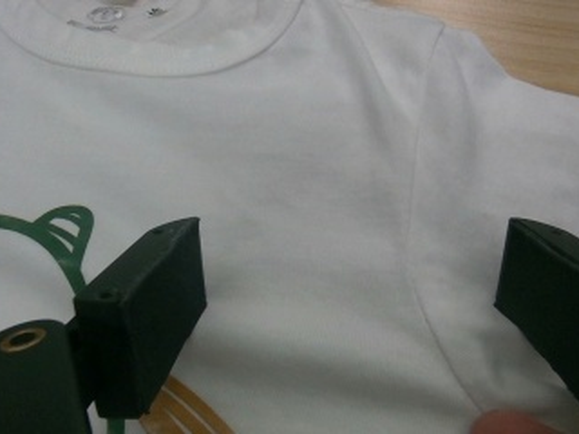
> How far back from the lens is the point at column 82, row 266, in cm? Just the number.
11.1
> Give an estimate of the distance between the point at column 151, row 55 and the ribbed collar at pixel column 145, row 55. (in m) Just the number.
0.002
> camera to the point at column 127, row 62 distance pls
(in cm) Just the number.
15.2
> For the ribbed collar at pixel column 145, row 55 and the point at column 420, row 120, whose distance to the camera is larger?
ribbed collar at pixel column 145, row 55
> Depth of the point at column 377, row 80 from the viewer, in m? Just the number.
0.135
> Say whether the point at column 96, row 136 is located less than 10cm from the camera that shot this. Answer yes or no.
No.
